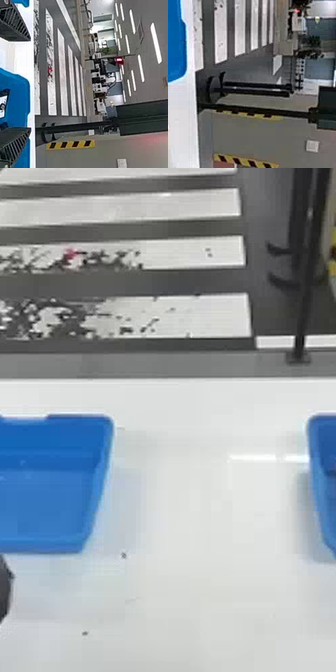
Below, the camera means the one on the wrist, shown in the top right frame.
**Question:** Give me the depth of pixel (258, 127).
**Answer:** 9 feet

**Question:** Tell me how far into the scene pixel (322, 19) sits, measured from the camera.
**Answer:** 39 feet

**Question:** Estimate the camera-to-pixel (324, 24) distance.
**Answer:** 40 feet

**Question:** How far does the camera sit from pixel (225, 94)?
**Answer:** 10 feet

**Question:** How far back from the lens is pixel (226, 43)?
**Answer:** 10 feet

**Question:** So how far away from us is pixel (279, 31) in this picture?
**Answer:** 23 feet

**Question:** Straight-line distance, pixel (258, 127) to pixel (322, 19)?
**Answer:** 35 feet

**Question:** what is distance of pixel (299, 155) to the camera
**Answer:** 9 feet

